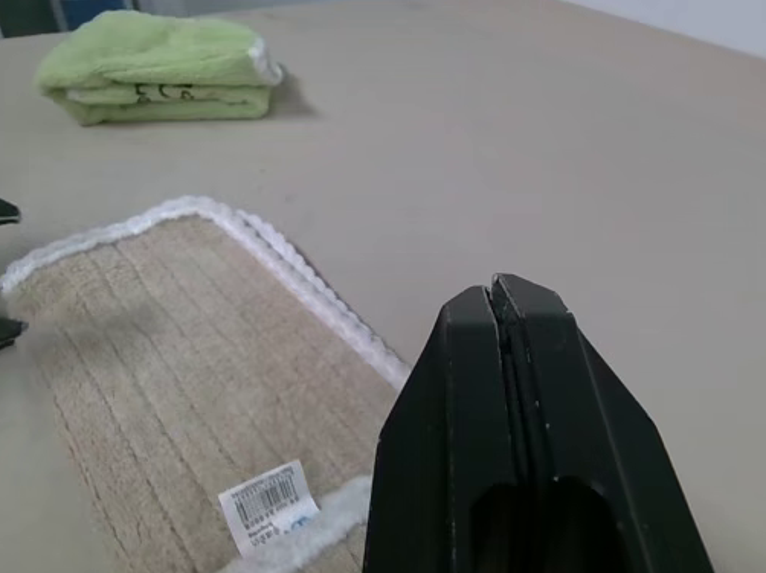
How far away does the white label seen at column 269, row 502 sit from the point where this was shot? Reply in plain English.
About 183 millimeters.
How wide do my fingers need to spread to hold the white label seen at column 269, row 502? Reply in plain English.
26 millimeters or so.
